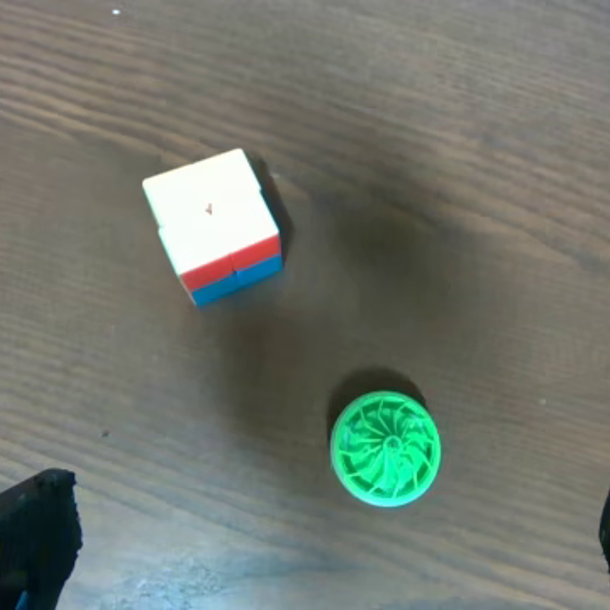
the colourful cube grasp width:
2 inches
